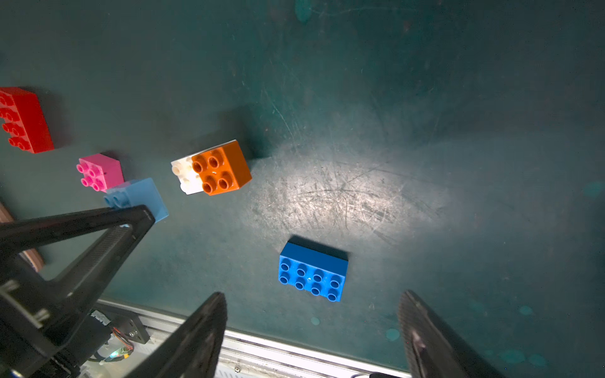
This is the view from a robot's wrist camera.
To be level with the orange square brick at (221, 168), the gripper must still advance 9 centimeters.
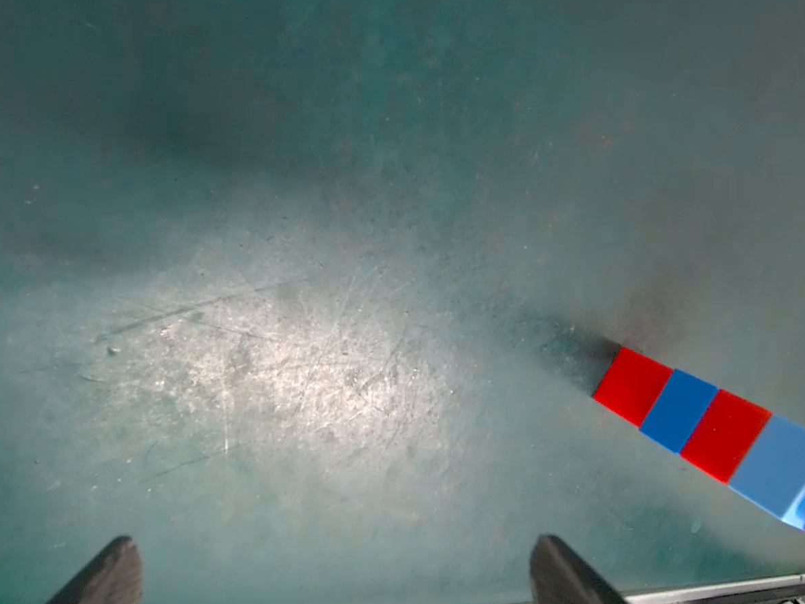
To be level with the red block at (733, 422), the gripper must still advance 8 centimeters.
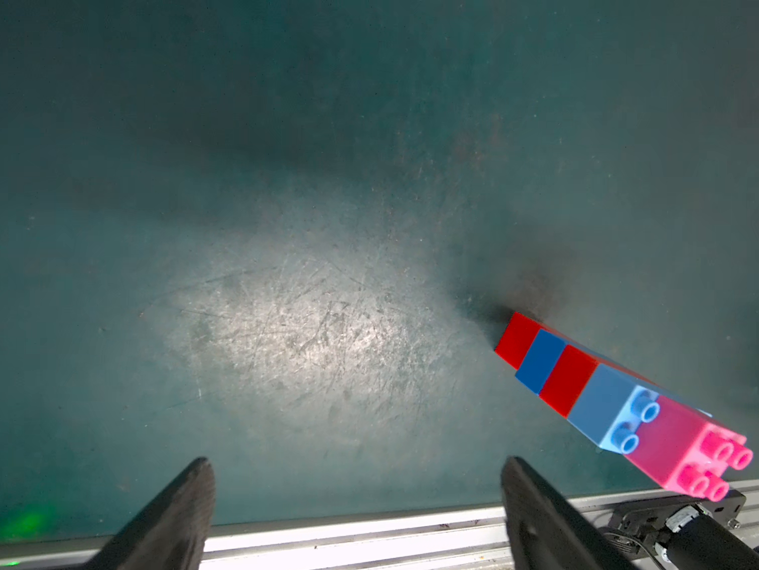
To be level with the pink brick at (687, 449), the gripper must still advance 3 centimeters.
